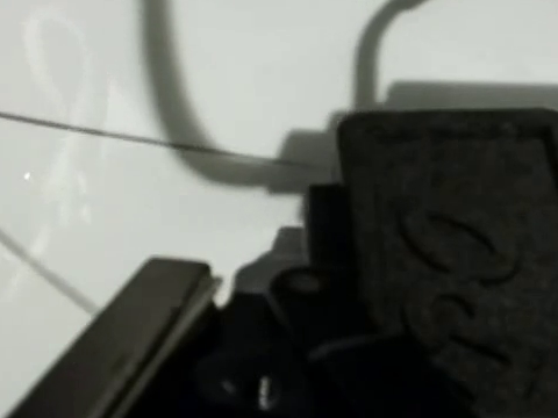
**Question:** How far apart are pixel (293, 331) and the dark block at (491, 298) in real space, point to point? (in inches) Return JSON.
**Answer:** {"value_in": 2.0}

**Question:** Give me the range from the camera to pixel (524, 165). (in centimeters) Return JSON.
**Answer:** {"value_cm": 16.4}

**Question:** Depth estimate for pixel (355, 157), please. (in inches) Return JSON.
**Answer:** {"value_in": 6.5}

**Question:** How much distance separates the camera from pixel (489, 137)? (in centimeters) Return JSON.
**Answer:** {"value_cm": 16.7}

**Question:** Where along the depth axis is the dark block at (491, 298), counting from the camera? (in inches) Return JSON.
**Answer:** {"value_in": 5.9}

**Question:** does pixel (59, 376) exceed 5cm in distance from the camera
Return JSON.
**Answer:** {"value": true}

